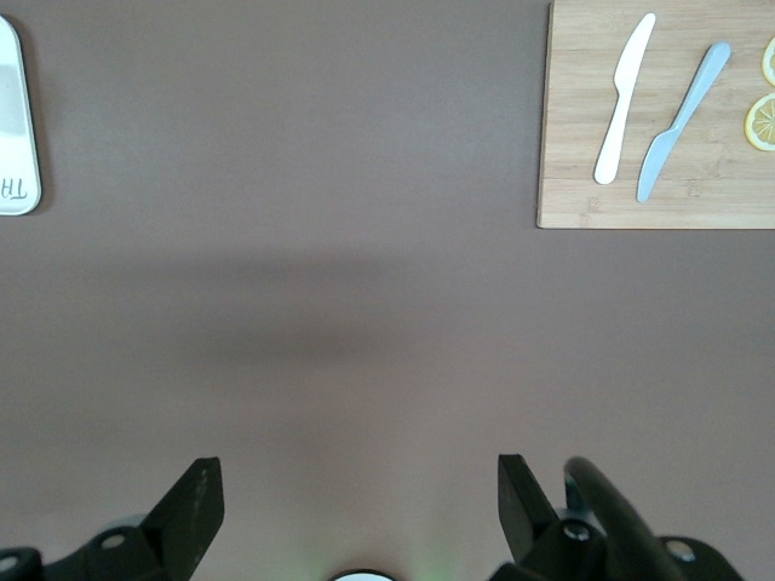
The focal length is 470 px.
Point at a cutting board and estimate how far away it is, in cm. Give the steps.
Location: (717, 180)
Edges: (544, 114), (746, 114)
Size in pixels = 746 - 544 = 202 px
True size ≈ 21.4 cm
Depth = focal length × true size / size in pixels = 470 × 21.4 / 202 = 49.8 cm
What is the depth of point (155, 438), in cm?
61.8
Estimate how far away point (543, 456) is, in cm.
59.9
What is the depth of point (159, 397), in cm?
60.5
